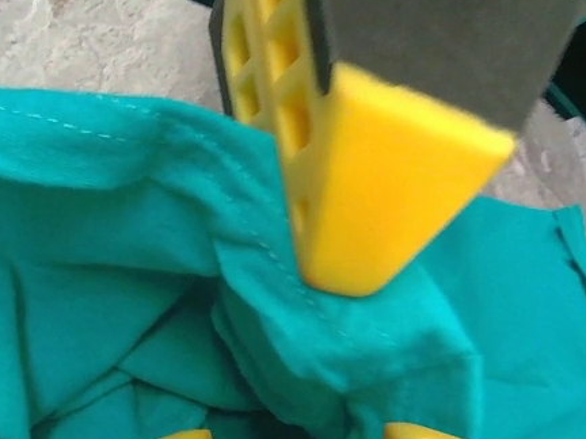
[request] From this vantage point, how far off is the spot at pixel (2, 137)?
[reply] It's about 0.090 metres away.
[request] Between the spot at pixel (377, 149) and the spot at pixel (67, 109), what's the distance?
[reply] ~0.054 metres
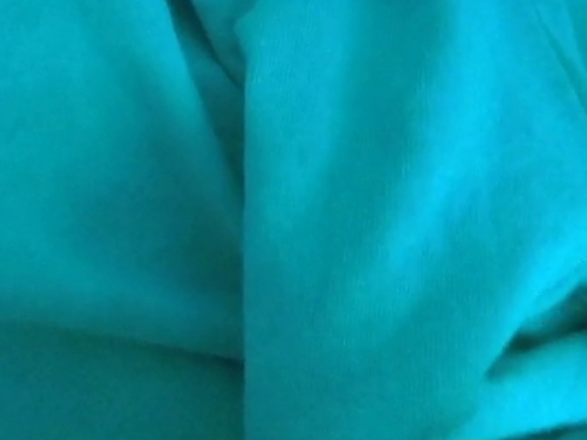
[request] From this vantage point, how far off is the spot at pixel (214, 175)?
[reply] It's about 0.118 metres away.
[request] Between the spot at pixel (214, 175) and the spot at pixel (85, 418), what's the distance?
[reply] ~0.047 metres
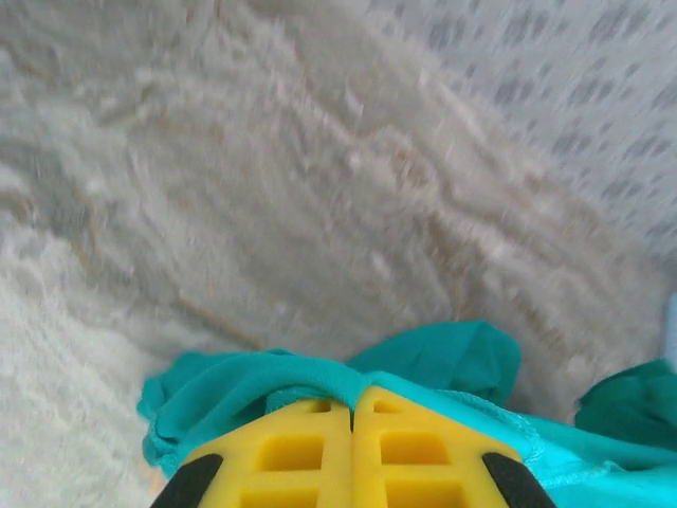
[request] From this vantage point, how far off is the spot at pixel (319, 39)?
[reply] It's about 0.442 metres away.
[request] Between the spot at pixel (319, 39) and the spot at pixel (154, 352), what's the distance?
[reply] ~0.351 metres
